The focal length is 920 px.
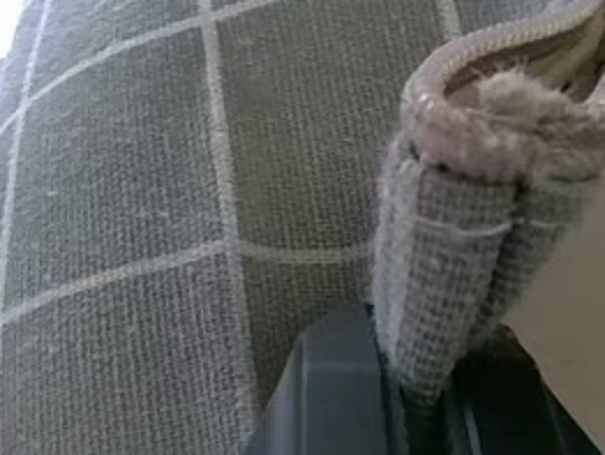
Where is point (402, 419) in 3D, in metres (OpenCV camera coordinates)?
(0.008, 0.015, 0.071)

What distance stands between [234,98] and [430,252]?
0.057 meters

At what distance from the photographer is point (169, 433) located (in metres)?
0.100

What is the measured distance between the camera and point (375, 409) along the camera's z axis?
0.226 ft

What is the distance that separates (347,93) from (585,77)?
4.0cm

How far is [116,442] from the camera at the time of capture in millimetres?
102

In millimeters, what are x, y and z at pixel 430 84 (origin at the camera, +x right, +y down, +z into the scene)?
(10, -11, 69)

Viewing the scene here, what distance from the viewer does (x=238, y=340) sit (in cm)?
10.2

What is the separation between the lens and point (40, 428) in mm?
107

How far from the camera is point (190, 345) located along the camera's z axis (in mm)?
104

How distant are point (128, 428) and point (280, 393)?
34 millimetres

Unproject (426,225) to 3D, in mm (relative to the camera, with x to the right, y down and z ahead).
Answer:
(9, 0, 68)

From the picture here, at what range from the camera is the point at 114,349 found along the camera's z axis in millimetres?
108

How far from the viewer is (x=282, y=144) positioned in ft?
0.375

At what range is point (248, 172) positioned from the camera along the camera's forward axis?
0.114 metres
